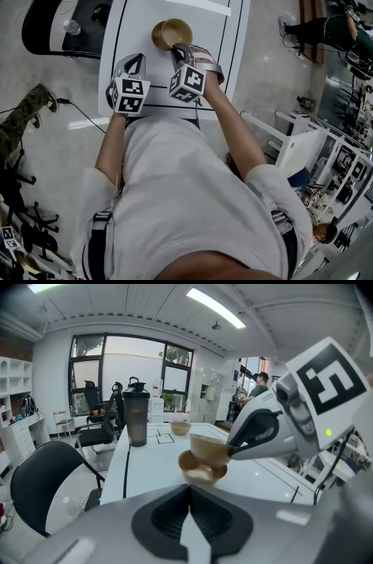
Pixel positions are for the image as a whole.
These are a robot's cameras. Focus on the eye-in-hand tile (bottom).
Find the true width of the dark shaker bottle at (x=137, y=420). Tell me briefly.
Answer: I'd put it at 7.5 centimeters.
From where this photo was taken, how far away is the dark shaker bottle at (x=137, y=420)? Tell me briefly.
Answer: Somewhere near 30.1 centimeters.
